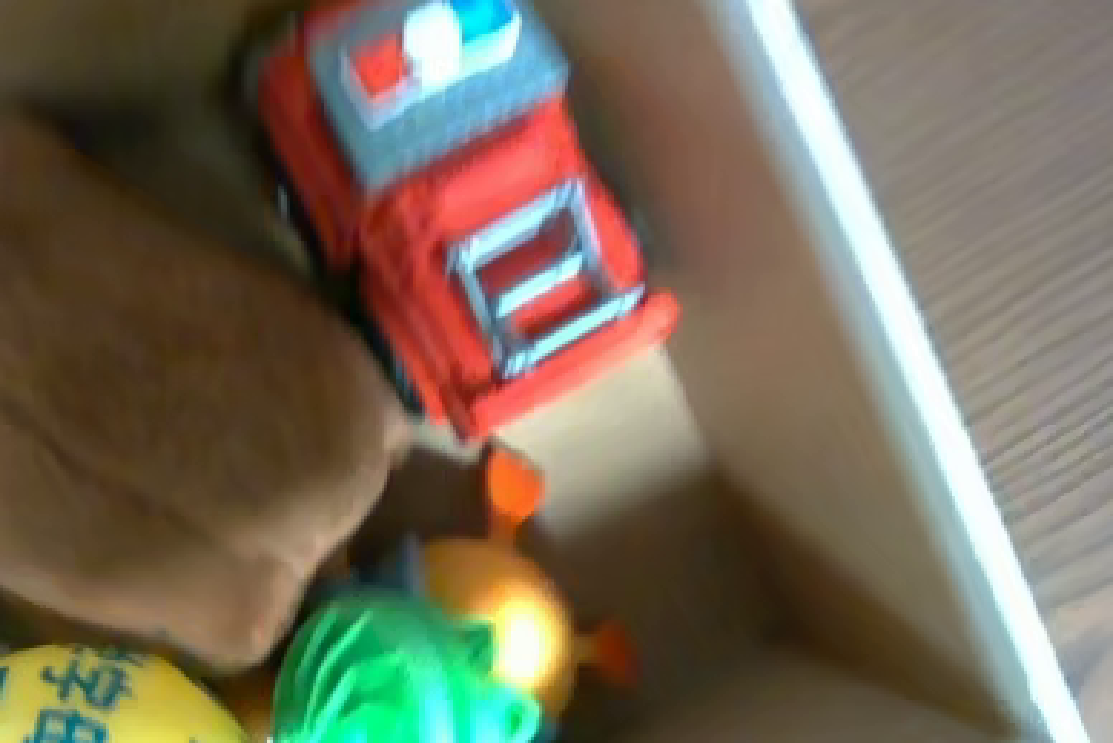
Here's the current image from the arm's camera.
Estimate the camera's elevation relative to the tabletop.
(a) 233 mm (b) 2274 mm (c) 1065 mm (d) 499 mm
(a)
